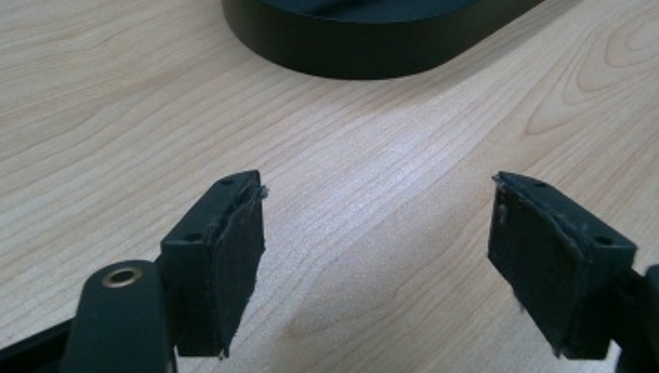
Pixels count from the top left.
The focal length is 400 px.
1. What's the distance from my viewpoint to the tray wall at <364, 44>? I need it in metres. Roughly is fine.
Close to 0.17 m.
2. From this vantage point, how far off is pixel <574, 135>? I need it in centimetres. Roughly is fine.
Close to 17 cm.
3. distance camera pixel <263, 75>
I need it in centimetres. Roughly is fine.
The camera is 19 cm from pixel <263, 75>.
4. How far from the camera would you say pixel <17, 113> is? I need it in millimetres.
Somewhere near 174 mm.
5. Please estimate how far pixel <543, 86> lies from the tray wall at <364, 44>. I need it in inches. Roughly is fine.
Around 4 in.
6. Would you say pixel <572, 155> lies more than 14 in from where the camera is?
No.
